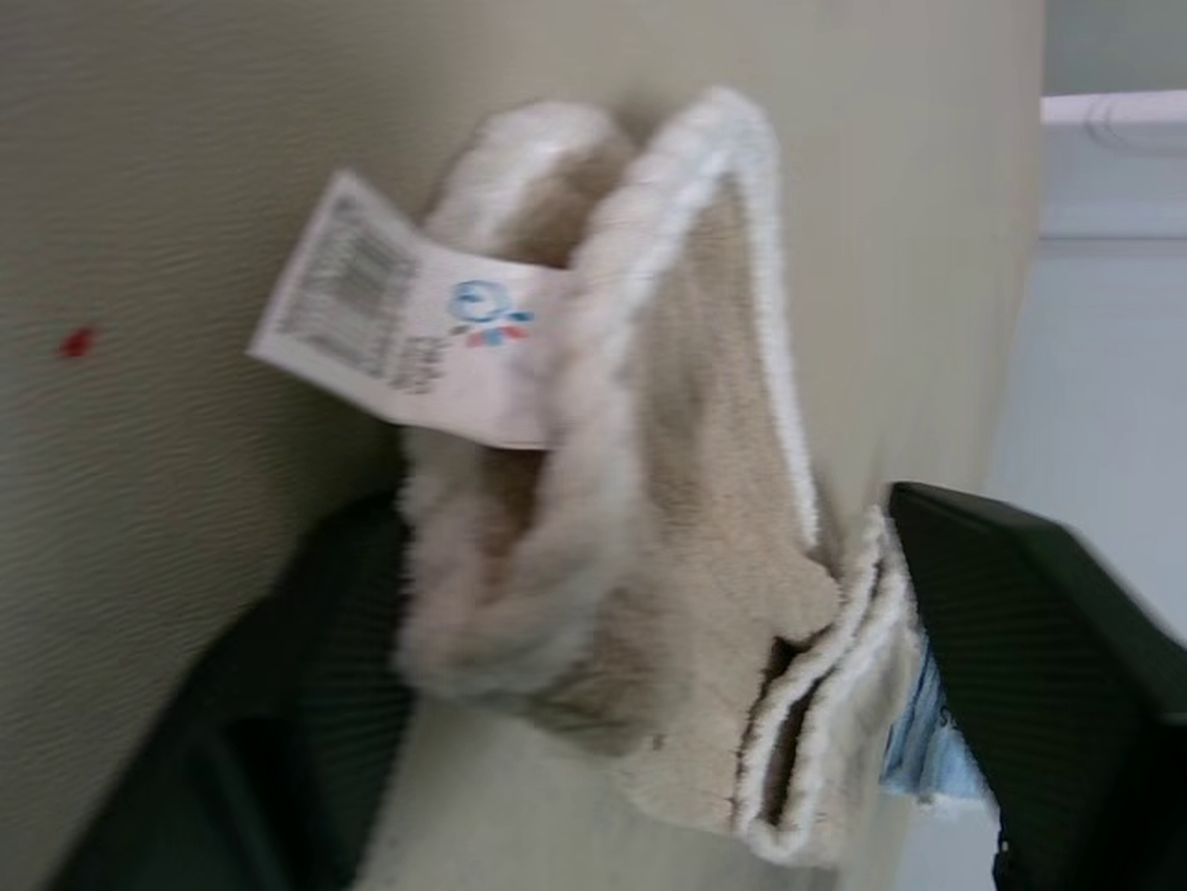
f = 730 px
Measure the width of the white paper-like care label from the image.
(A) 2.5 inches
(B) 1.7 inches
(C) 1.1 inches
(C)
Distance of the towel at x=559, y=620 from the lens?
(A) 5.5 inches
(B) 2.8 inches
(B)
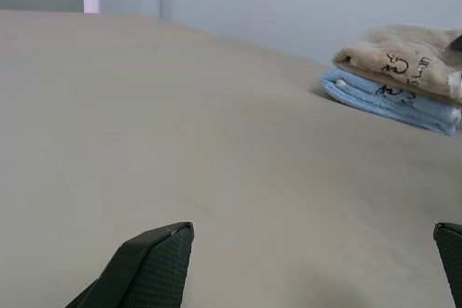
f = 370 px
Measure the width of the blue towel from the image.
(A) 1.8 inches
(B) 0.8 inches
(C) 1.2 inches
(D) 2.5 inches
(C)
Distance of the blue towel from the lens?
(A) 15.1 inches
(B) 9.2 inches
(A)
